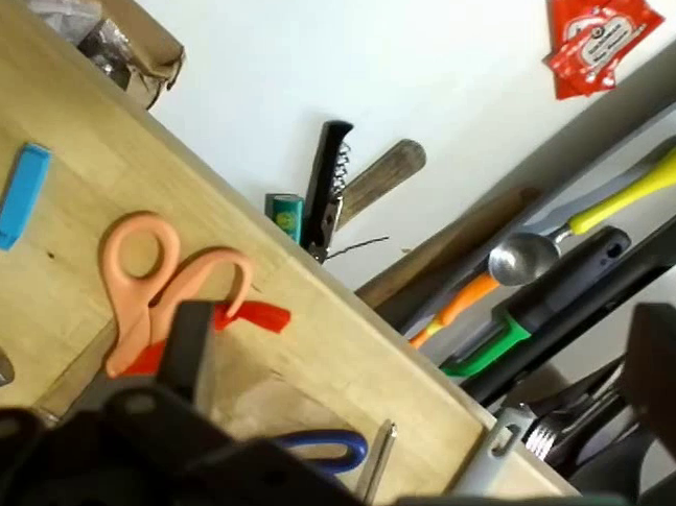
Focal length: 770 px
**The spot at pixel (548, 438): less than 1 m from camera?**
yes

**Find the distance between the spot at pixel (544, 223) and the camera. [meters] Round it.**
0.62 m from the camera.

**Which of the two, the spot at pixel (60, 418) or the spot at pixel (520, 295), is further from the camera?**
I think the spot at pixel (520, 295).

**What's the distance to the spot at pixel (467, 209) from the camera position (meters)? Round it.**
0.65 m, roughly.

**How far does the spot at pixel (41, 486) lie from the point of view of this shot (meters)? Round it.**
About 0.10 m from the camera.

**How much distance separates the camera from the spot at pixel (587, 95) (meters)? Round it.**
The camera is 0.60 m from the spot at pixel (587, 95).

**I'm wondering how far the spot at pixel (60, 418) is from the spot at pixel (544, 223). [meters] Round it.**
Approximately 0.39 m.

